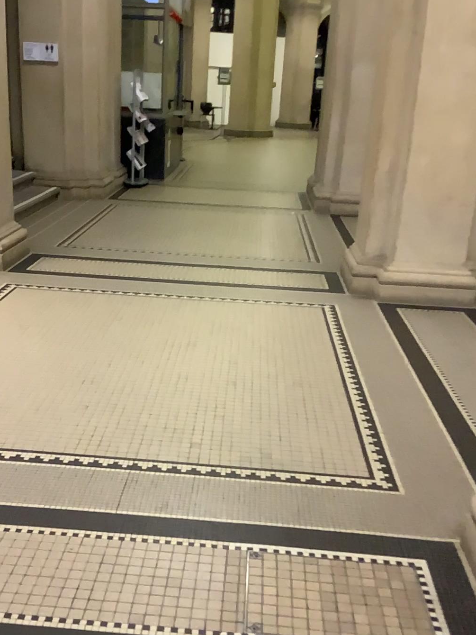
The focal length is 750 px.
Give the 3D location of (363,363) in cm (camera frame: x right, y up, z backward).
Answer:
(70, -26, -424)

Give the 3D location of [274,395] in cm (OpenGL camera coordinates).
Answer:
(18, -39, -375)

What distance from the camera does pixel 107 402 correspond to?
11.6 ft

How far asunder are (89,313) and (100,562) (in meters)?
2.60

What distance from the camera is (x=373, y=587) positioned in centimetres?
235

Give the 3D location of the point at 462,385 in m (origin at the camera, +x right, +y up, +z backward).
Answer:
(1.21, -0.36, -4.09)

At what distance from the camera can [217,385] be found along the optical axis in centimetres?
384

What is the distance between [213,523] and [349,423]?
1.07 metres

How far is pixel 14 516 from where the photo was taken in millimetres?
2580

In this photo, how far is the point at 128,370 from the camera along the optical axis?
12.9ft

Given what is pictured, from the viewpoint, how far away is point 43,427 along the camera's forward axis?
3.26 m

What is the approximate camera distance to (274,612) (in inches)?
86.7

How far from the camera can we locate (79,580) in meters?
2.27

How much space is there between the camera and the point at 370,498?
2891mm
